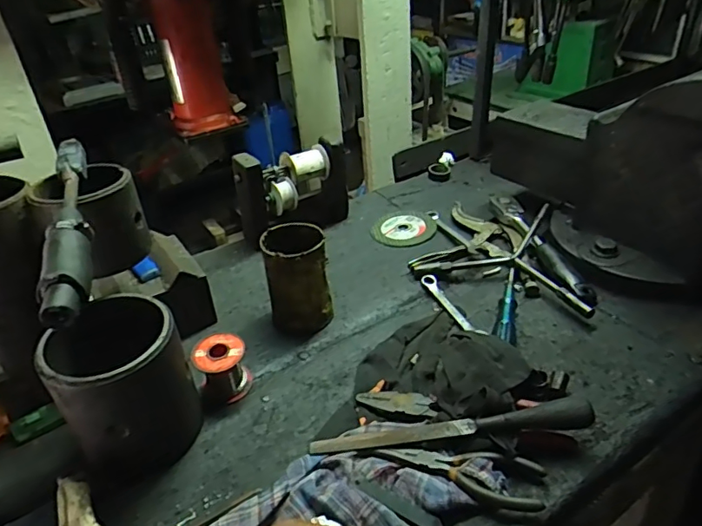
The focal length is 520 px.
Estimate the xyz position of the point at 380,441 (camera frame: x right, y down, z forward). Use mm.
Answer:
(28, 166, 487)

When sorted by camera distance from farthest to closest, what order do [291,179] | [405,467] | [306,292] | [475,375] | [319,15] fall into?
1. [319,15]
2. [291,179]
3. [306,292]
4. [475,375]
5. [405,467]

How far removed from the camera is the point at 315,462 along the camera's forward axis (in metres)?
0.479

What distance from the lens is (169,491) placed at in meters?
0.479

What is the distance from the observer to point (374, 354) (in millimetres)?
574

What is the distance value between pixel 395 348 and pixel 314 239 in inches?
6.16

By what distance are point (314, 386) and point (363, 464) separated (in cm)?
11.9

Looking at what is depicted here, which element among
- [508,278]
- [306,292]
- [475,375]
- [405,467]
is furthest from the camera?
[508,278]

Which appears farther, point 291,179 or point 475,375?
point 291,179

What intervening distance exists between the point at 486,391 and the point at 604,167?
13.60 inches

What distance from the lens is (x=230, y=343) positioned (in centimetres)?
54.8

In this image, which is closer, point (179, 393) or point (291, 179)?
point (179, 393)

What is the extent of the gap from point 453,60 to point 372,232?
174.0 cm

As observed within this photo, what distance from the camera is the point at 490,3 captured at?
88.1cm

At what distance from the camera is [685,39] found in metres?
1.371

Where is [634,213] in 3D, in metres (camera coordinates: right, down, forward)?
(0.347, -0.060, 0.640)

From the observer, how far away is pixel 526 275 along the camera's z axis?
26.78 inches

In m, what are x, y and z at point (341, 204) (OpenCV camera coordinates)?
(-0.015, -0.096, 0.857)

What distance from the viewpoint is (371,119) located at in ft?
3.449

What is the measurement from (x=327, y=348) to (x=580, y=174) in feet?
1.325

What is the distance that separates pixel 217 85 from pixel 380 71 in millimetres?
309

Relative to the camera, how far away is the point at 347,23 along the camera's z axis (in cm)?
119.3

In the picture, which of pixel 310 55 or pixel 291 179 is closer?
pixel 291 179
